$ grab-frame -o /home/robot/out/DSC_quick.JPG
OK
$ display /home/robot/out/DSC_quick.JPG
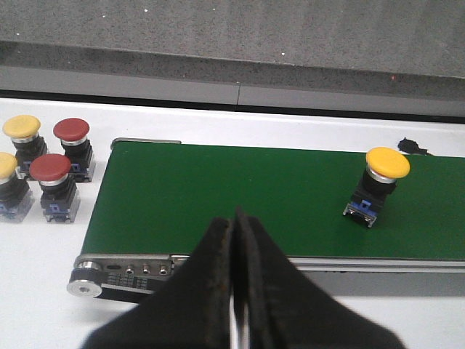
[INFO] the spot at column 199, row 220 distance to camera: 35 cm
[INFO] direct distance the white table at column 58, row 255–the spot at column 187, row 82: 31 cm
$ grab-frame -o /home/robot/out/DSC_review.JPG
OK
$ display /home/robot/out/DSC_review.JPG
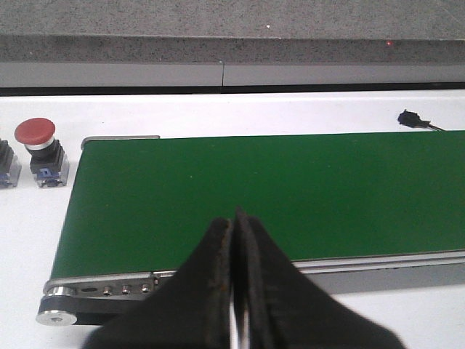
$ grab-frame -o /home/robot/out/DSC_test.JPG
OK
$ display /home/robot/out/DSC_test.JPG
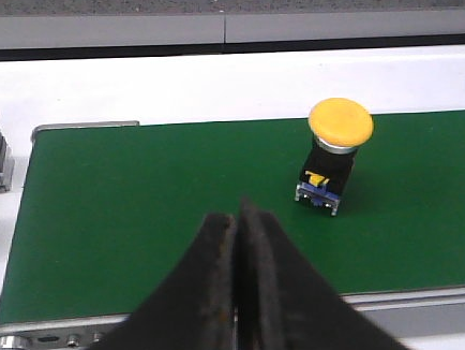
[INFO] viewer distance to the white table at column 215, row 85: 54 cm
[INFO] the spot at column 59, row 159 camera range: 38 cm
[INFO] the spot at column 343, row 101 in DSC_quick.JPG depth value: 61 cm
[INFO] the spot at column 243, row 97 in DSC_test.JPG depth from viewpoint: 53 cm
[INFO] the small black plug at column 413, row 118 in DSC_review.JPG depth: 53 cm
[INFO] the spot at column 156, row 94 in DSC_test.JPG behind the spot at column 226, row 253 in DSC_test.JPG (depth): 43 cm
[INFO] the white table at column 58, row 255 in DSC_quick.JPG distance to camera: 38 cm
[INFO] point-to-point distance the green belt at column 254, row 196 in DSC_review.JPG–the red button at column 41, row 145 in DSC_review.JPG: 22 cm
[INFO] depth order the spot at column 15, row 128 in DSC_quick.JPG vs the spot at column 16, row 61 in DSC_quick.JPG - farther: the spot at column 16, row 61 in DSC_quick.JPG
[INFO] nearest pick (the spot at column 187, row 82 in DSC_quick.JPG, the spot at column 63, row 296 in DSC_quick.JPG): the spot at column 63, row 296 in DSC_quick.JPG
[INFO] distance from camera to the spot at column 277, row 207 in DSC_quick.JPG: 37 cm
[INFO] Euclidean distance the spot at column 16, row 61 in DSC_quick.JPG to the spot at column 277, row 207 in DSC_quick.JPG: 44 cm
